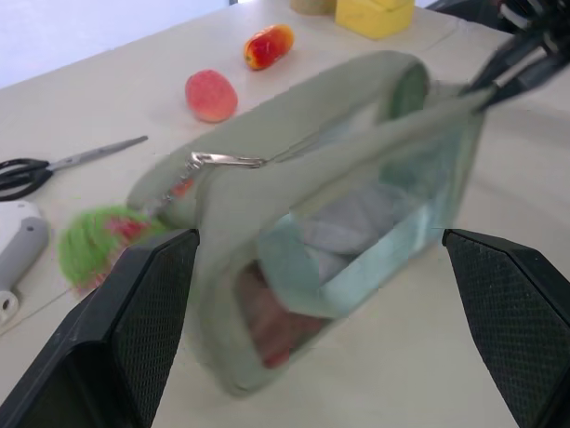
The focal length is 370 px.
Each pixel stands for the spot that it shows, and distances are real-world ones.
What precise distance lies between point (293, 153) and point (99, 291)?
14.3 centimetres

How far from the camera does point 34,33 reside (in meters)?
0.701

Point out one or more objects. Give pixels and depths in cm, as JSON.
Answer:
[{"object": "green plush keychain", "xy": [95, 247], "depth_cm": 19.5}]

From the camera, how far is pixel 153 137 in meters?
0.448

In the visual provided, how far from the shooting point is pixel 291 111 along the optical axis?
0.218 m

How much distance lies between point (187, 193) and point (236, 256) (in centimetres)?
5.0

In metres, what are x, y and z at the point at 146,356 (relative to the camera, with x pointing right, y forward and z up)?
(-0.026, 0.069, -0.027)

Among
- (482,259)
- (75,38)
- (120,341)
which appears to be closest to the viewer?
(120,341)

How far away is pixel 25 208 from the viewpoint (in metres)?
0.334

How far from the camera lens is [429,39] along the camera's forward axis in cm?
65.2

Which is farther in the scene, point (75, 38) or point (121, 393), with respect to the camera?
point (75, 38)

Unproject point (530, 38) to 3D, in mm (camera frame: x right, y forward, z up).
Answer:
(160, 236, 115)

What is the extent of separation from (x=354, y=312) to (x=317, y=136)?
0.475ft

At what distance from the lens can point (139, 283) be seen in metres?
0.068

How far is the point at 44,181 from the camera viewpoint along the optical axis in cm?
39.2

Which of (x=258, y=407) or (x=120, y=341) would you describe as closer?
(x=120, y=341)

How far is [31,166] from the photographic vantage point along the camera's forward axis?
398 mm
